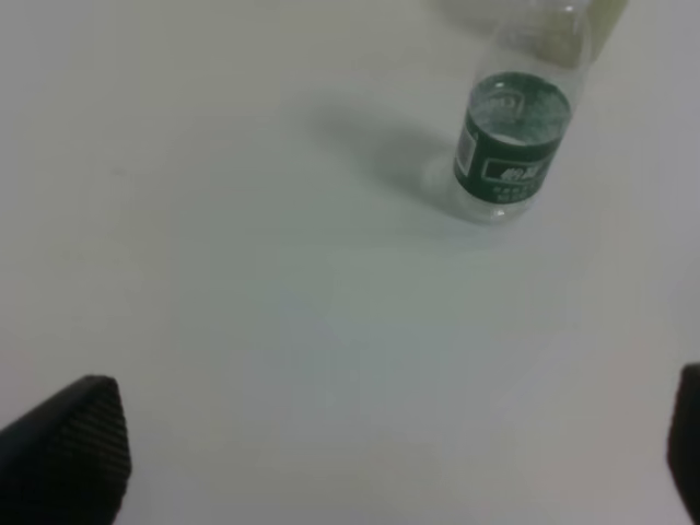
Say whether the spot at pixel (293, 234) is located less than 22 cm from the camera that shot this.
No
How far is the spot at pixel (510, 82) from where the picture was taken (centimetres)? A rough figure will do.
Close to 32 cm.
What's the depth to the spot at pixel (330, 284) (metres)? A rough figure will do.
Approximately 0.37 m.
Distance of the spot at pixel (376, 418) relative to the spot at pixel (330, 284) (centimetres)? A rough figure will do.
Straight line: 8 cm.
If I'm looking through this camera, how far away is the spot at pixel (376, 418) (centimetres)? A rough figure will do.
Its depth is about 32 cm.
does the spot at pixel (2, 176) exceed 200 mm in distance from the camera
Yes
